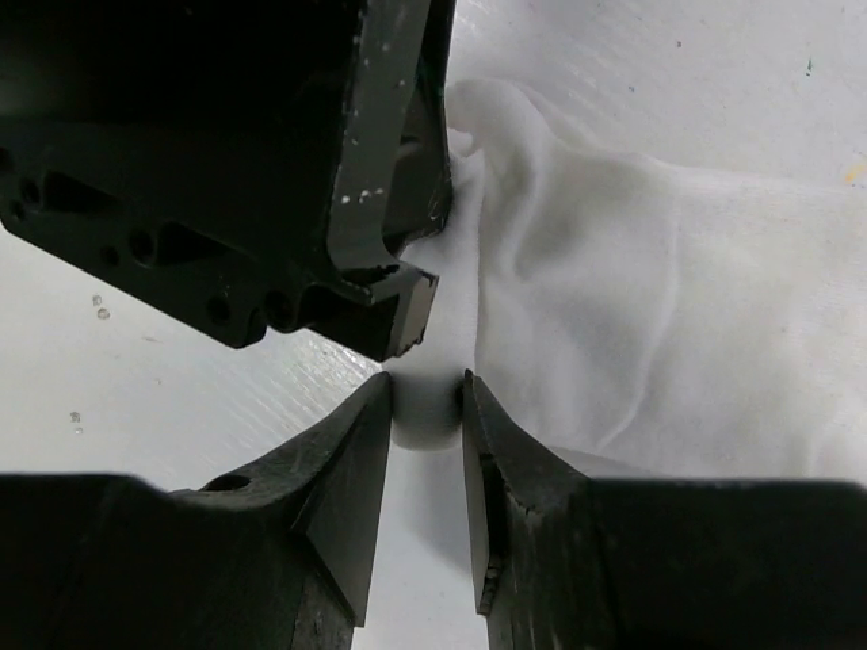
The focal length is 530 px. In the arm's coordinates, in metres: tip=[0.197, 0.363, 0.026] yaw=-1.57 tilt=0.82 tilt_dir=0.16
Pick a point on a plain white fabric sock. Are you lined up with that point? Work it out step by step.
Plain white fabric sock: at (664, 317)
Where the gripper would land if lowered straight down: (431, 383)
Error right in the picture ≈ 0.066 m
Error up in the picture ≈ 0.020 m
Picture right, in the arm's axes = (cos(yaw), sin(yaw)) = (cos(-1.57), sin(-1.57)) = (0.001, -1.000)
Picture up, in the arm's axes = (-sin(yaw), cos(yaw)) = (1.000, 0.001)
Move = error right × picture right + error up × picture up = 0.066 × (0.001, -1.000) + 0.020 × (1.000, 0.001) = (0.020, -0.066) m
New position = tip + move = (0.197, 0.363) + (0.020, -0.066) = (0.217, 0.297) m
Length of the move = √(0.020² + (-0.066)²) = 0.069 m
Lined up (within 0.02 m)? 0.069 ≥ 0.02, so no
